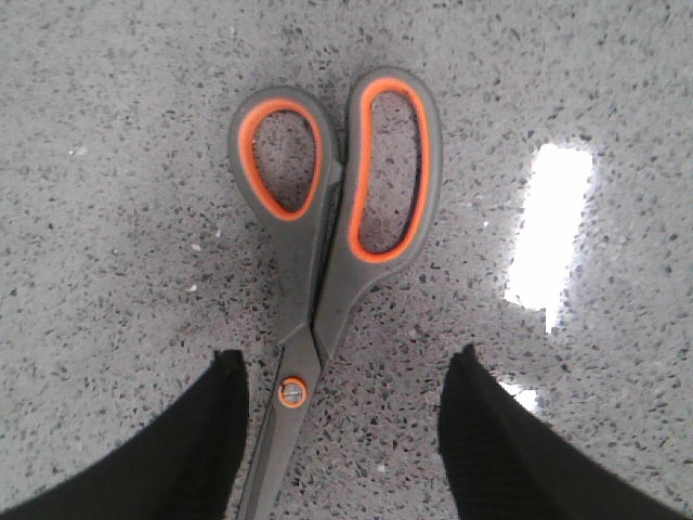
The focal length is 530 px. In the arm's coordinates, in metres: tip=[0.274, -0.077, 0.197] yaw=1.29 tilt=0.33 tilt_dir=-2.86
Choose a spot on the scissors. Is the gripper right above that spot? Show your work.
Scissors: pixel (326, 273)
Going straight down, the gripper lands at: (381, 311)
Gap right in the image ≈ -0.020 m
Gap up in the image ≈ 0.014 m
Image right, in the arm's axes = (cos(yaw), sin(yaw)) = (cos(1.29), sin(1.29)) = (0.277, 0.961)
Image up, in the arm's axes = (-sin(yaw), cos(yaw)) = (-0.961, 0.277)
Move = gap right × image right + gap up × image up = -0.020 × (0.277, 0.961) + 0.014 × (-0.961, 0.277) = (-0.019, -0.015) m
New position = tip + move = (0.274, -0.077) + (-0.019, -0.015) = (0.255, -0.092) m
Length of the move = √((-0.019)² + (-0.015)²) = 0.024 m
Lined up (within 0.02 m)? 0.024 ≥ 0.02, so no
